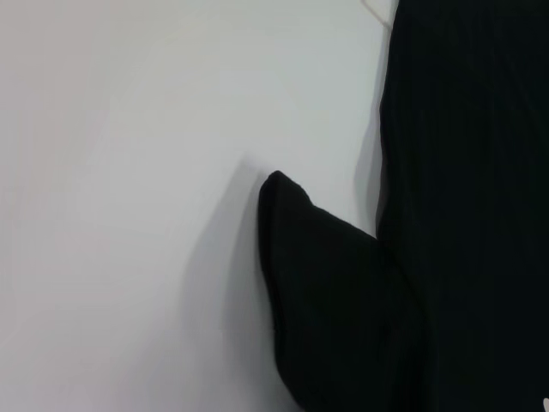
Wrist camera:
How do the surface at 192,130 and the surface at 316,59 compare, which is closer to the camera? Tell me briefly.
The surface at 192,130 is the nearer one.
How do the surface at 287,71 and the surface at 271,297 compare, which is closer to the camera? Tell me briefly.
The surface at 271,297 is the nearer one.
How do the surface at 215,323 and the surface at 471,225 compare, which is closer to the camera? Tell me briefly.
The surface at 215,323 is the nearer one.
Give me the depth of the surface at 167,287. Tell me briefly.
Maybe 18.7 cm.
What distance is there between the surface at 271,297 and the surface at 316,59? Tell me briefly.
13.7 cm
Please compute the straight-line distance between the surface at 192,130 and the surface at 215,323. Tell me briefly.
About 7.8 cm apart.
